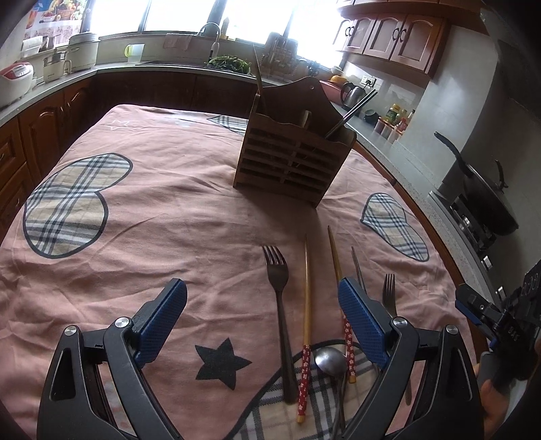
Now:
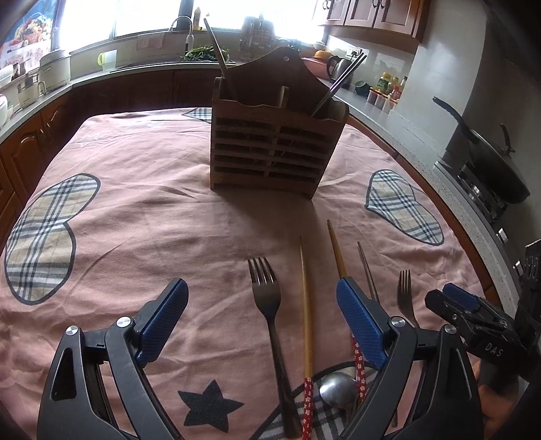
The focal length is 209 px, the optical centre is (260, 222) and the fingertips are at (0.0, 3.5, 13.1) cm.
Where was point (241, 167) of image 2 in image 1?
[263, 171]
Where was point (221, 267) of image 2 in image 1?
[241, 248]
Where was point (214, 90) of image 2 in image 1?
[253, 105]
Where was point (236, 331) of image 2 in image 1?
[250, 299]
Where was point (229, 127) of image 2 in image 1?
[259, 137]
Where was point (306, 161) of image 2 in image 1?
[316, 174]
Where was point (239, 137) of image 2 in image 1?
[266, 146]
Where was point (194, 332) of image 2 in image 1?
[214, 296]
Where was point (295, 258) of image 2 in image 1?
[300, 250]
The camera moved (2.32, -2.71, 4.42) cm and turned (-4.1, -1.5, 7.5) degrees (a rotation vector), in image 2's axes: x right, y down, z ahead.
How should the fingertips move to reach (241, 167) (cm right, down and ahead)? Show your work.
In image 1: (263, 171)
Lens distortion: small
With the camera's turn undone = (263, 171) rotated by (4.1, 1.5, -7.5) degrees = (261, 155)
Parallax in x = 261 - 241 = 20 px
Pixels from centre = 261 - 260 = 1 px
Depth = (focal length × move right - pixels from centre × move ahead) / parallax = (209 × 2.32 - 1 × 4.42) / 20 = (484.88 - 4.42) / 20 = 480.46 / 20 = 24.0 cm
Right of the camera ≈ -2.2 cm
Down from the camera ≈ -6.5 cm
Offset = (right, down, depth) - fingertips = (-2.2, -6.5, 24.0) - (0.0, 3.5, 13.1) = (-2.2, -10.0, 10.9) cm
Is that point where the fingertips would close? no
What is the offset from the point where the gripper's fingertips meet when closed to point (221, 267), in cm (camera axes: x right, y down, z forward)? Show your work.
In image 1: (241, 248)
Lens distortion: small
With the camera's turn undone = (241, 248) rotated by (4.1, 1.5, -7.5) degrees = (249, 235)
Parallax in y = 235 - 267 = -32 px
Pixels from centre = 235 - 222 = 13 px
Depth = (focal length × move down - pixels from centre × move ahead) / parallax = (209 × (-2.71) - 13 × 4.42) / (-32) = (-566.39 - 57.46) / (-32) = -623.85 / (-32) = 19.5 cm
Right of the camera = (x - centre x) × depth / focal length = (221 - 260) × 19.5 / 209 = -3.6 cm
Down from the camera = (y - centre y) × depth / focal length = (267 - 222) × 19.5 / 209 = 4.2 cm
Offset = (right, down, depth) - fingertips = (-3.6, 4.2, 19.5) - (0.0, 3.5, 13.1) = (-3.6, 0.7, 6.4) cm
Is that point where the fingertips would close? no
